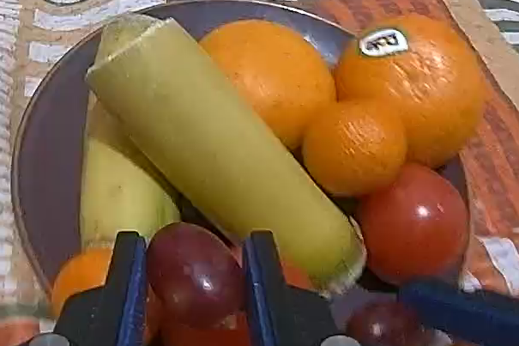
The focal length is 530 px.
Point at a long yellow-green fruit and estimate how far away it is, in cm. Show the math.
Position in the image: (224, 154)
Endpoints: (183, 196), (266, 125)
Apparent size = sqrt((266 - 183)^2 + (196 - 125)^2) = 109 px
Physical size: about 3.6 cm
Depth = focal length * physical size / apparent size = 530 * 3.6 / 109 = 17.5 cm
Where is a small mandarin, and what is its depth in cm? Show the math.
Position in the image: (354, 147)
Endpoints: (335, 102), (373, 191)
Apparent size = sqrt((373 - 335)^2 + (191 - 102)^2) = 97 px
Physical size: about 3.5 cm
Depth = focal length * physical size / apparent size = 530 * 3.5 / 97 = 19.1 cm
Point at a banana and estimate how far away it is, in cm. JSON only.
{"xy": [117, 192], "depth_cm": 17.3}
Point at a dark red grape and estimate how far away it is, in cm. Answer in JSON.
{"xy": [196, 276], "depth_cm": 11.3}
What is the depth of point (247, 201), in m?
0.167
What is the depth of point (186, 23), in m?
0.255
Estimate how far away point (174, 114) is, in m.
0.160
